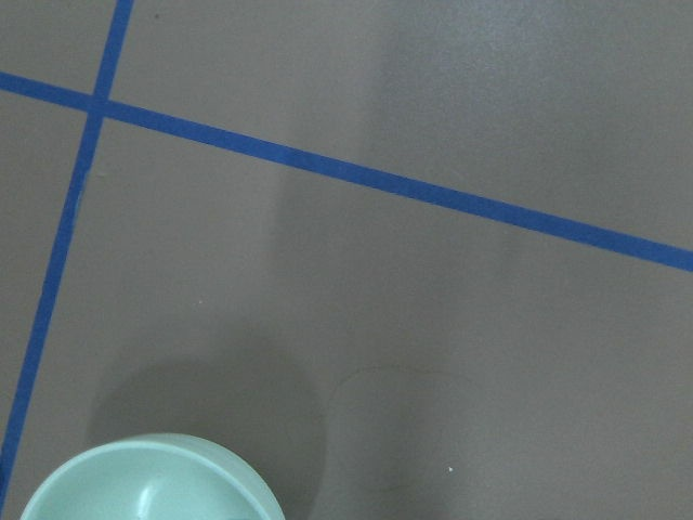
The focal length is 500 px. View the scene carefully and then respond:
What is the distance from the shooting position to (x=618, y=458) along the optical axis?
24.8 cm

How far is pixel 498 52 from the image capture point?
254mm

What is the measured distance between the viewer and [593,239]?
0.816ft

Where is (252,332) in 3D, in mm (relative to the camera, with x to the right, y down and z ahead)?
(-50, 40, 268)

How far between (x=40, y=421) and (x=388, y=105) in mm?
261

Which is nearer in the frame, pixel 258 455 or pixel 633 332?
pixel 633 332

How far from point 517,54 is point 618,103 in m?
0.056

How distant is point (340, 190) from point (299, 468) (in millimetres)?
149

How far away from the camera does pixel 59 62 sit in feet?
0.921

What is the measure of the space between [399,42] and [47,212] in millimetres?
216

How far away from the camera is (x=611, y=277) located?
9.79 inches

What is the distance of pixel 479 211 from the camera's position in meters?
0.255

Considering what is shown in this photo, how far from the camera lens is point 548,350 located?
25.2 centimetres

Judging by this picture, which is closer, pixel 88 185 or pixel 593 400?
pixel 593 400

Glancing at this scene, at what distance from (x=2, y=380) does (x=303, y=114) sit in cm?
22.8

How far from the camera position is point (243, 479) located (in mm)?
220

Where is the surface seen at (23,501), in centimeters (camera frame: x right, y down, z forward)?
(-18.3, 13.8, 28.1)

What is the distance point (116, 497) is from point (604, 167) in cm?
29.8

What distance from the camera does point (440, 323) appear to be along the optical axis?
0.258 meters

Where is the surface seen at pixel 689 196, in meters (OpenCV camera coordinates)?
(0.168, -0.030, 0.244)

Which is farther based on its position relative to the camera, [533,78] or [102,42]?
[102,42]
